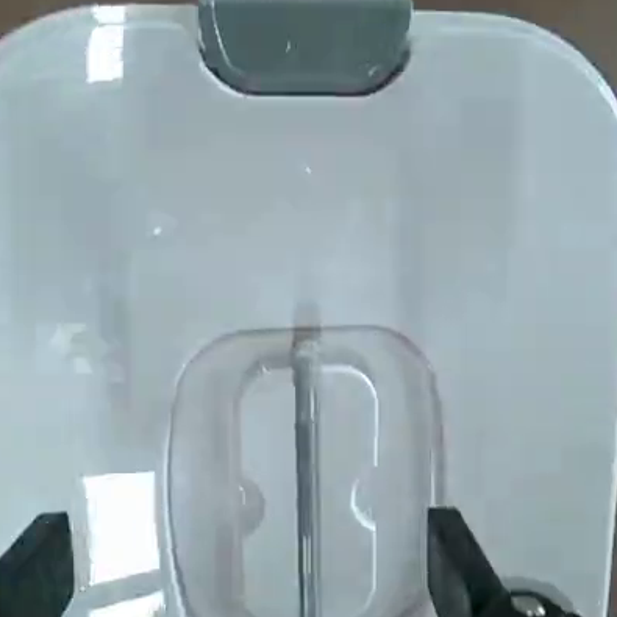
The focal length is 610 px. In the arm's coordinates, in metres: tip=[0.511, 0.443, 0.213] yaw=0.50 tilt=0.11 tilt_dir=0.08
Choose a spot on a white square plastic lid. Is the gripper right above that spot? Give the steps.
White square plastic lid: at (138, 219)
Spot straight below the gripper: (248, 436)
Error right in the image ≈ -0.034 m
Error up in the image ≈ 0.074 m
Image right, in the arm's axes = (cos(yaw), sin(yaw)) = (cos(0.50), sin(0.50)) = (0.878, 0.479)
Image up, in the arm's axes = (-sin(yaw), cos(yaw)) = (-0.479, 0.878)
Move = error right × image right + error up × image up = -0.034 × (0.878, 0.479) + 0.074 × (-0.479, 0.878) = (-0.065, 0.049) m
Goal = tip + move = (0.511, 0.443) + (-0.065, 0.049) = (0.446, 0.492) m
Distance to move = √((-0.065)² + 0.049²) = 0.081 m
Lined up (within 0.02 m)? 0.081 ≥ 0.02, so no
